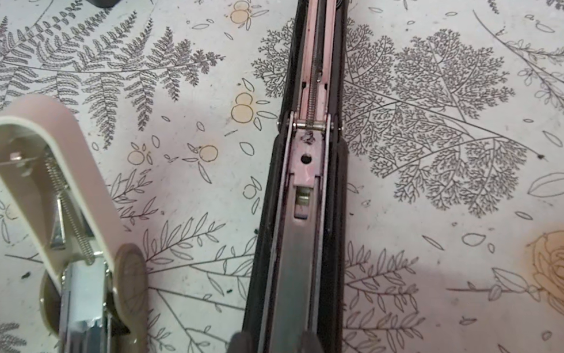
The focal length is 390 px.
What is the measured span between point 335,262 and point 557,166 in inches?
4.14

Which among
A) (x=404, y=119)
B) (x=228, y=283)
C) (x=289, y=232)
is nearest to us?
(x=289, y=232)

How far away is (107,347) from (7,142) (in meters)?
0.069

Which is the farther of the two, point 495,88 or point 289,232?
point 495,88

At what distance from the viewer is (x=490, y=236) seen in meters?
0.152

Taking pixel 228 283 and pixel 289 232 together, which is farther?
pixel 228 283

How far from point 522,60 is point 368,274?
12.3cm

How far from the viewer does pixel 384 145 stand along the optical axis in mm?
170

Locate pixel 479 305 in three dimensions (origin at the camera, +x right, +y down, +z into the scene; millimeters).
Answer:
(70, 42, 143)

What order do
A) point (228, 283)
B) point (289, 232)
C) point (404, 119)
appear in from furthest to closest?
point (404, 119)
point (228, 283)
point (289, 232)

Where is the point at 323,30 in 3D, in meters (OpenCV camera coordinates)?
(0.018, -0.059, 0.160)

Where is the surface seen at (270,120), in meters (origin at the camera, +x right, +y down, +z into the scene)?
(-0.005, -0.025, 0.179)

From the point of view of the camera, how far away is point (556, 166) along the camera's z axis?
160 millimetres

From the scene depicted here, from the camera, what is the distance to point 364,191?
16.3 cm

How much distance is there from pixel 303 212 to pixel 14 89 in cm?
17.3

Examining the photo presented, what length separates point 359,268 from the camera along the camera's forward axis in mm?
151

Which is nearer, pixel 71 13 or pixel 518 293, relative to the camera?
pixel 518 293

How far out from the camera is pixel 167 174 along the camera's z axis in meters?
0.173

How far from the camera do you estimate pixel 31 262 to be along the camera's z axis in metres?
0.162

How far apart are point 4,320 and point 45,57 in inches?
5.01

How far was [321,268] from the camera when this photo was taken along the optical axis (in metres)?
0.124

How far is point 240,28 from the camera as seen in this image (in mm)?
203

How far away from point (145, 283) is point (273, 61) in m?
0.112
